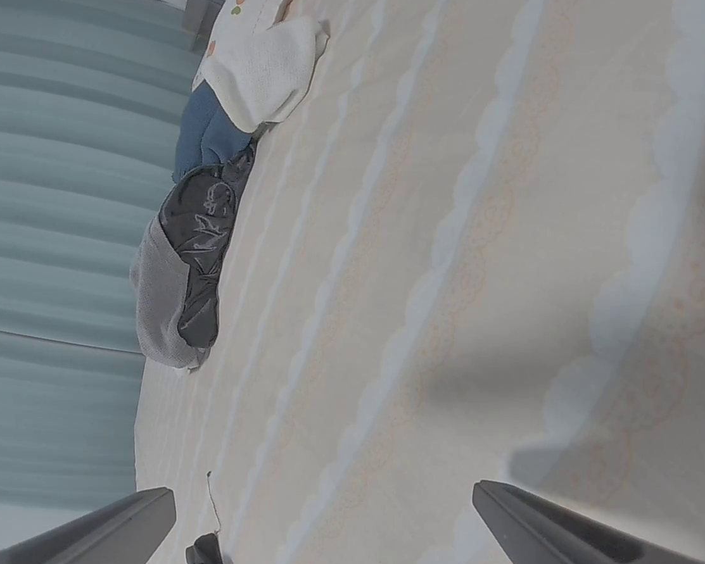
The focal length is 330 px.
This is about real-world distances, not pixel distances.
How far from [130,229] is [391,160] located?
1579 mm

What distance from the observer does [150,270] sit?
1.272ft

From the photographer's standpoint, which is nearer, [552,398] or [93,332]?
[552,398]

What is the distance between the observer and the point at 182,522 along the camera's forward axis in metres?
0.39

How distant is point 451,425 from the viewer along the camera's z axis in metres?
0.12

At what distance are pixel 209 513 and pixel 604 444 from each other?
0.39 m

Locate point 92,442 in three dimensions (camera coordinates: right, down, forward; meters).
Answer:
(-1.679, 1.000, 1.558)

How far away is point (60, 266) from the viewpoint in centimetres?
120.8

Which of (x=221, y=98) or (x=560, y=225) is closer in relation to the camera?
(x=560, y=225)

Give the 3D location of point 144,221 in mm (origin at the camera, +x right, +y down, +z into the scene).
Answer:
(-962, -309, 1364)

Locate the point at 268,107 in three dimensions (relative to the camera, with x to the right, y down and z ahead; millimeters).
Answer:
(-90, -198, 344)

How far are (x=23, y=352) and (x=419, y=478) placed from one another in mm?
2069

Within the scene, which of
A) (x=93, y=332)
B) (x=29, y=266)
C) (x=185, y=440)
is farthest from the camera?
(x=93, y=332)

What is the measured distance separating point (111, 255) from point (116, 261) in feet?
0.12

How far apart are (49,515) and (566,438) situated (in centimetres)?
318.0

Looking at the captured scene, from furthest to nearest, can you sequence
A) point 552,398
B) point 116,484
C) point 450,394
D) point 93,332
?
point 116,484
point 93,332
point 450,394
point 552,398

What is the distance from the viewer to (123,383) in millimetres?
1562

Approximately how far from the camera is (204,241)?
426 millimetres

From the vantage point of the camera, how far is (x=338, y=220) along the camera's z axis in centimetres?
22.1

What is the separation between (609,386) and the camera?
80 millimetres

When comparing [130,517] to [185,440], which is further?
[185,440]

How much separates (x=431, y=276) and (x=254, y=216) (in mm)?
279

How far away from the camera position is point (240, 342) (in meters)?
0.32
